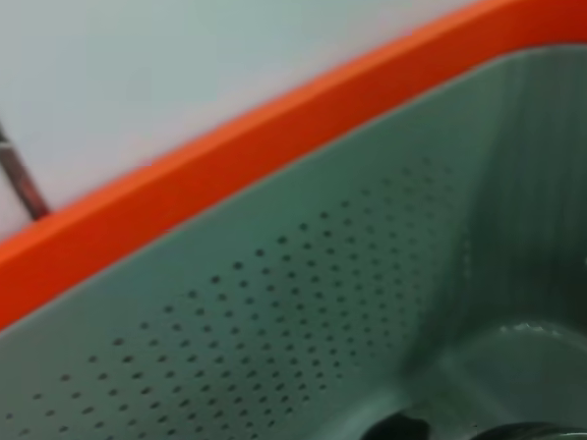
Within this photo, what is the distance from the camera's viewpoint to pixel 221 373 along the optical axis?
25.6 centimetres

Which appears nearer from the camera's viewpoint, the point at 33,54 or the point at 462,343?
the point at 33,54

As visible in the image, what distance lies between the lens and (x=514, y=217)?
0.300 meters

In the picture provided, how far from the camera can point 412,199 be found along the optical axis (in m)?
0.269

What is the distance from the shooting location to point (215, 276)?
22.9cm

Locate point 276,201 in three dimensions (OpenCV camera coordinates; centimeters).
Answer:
(-0.6, -0.7, 22.9)

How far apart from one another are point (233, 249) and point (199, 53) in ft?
0.233

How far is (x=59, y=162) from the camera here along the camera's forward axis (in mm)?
191

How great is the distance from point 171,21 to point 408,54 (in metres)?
0.089

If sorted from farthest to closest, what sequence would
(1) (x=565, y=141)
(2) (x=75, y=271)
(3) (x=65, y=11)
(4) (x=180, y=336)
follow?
(1) (x=565, y=141) > (4) (x=180, y=336) > (2) (x=75, y=271) > (3) (x=65, y=11)

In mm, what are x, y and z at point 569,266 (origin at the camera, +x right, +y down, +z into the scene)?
(136, 23, 313)

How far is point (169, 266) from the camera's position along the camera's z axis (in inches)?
8.48

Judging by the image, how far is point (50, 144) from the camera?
0.187 meters

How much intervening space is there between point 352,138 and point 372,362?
0.131 metres

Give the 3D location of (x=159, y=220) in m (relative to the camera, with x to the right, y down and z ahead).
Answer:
(-0.045, 0.000, 0.204)

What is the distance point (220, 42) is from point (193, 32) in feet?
0.033

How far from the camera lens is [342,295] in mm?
276

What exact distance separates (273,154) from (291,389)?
12.4 centimetres

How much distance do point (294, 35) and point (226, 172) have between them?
5.3cm

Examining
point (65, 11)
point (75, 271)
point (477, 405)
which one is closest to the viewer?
point (65, 11)

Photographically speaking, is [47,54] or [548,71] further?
[548,71]

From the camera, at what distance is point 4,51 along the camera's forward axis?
168mm

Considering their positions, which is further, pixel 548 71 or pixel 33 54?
pixel 548 71
